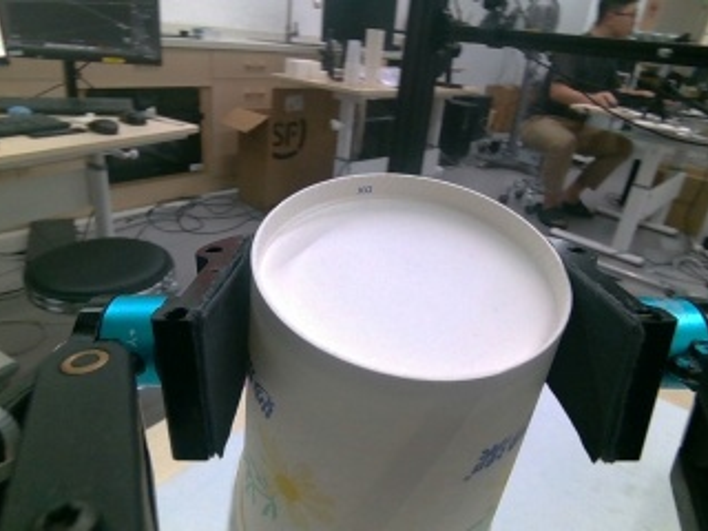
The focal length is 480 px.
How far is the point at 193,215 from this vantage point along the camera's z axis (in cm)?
249.5

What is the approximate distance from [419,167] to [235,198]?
1.648 meters

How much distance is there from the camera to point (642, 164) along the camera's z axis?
235.8cm

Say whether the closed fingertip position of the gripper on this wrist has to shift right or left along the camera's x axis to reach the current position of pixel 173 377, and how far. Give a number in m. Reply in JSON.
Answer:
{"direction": "left", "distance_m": 0.036}

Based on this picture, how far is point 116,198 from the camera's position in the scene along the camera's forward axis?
2358 millimetres

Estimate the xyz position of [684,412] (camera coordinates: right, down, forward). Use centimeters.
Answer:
(35.5, 15.8, 51.8)

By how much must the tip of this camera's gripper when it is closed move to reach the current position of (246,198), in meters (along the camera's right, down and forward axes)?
(-0.615, -0.386, 2.578)

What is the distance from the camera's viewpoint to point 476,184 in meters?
3.451

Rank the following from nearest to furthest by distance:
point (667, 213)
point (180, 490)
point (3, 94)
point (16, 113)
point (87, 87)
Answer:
point (180, 490), point (16, 113), point (3, 94), point (87, 87), point (667, 213)

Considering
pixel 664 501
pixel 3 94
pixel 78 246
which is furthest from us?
pixel 3 94

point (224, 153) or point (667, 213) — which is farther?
point (667, 213)

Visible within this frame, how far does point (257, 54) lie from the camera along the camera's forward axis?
8.637 ft

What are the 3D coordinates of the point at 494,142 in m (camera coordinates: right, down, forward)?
(1.236, -1.083, 4.238)

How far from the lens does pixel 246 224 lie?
8.067 feet

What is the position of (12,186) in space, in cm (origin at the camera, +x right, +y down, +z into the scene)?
(-107.9, -24.7, 147.8)

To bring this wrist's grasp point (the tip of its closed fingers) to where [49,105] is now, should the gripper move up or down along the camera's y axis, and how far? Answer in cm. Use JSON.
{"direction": "up", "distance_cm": 49.6}

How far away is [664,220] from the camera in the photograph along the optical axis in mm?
3007

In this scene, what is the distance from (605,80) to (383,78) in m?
1.258

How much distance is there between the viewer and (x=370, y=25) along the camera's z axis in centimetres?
225.5

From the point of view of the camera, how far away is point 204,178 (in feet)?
8.808

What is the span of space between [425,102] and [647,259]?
6.045ft

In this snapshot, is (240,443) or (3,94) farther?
(3,94)

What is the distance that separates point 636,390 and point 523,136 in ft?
10.674

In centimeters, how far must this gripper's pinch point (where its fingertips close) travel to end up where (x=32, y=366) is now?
157.8

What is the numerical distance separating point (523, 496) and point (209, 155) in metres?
2.581

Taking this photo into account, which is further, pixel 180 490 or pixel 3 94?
pixel 3 94

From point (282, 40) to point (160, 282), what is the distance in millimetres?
2389
